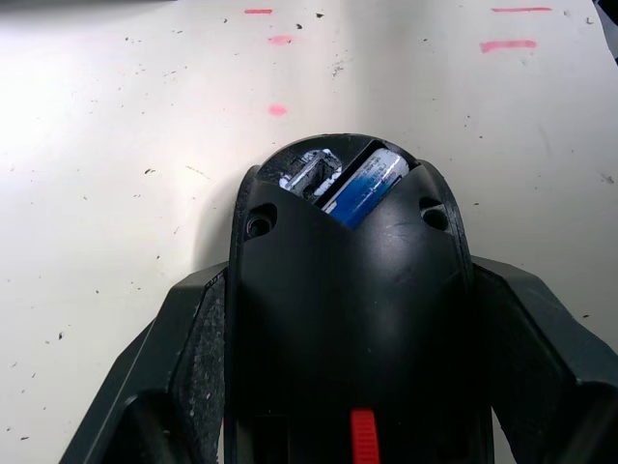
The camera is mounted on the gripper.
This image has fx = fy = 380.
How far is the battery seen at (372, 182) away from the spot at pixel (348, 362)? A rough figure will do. The distance separating the battery seen at (372, 182) and the spot at pixel (348, 362) is roughly 4 centimetres.
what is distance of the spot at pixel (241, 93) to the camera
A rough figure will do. The camera sees the spot at pixel (241, 93) at a depth of 15 centimetres.
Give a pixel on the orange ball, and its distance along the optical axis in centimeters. No orange ball in view, so I can't say.
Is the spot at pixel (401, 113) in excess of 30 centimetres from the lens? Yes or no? No
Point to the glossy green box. The camera can't see the glossy green box from here.
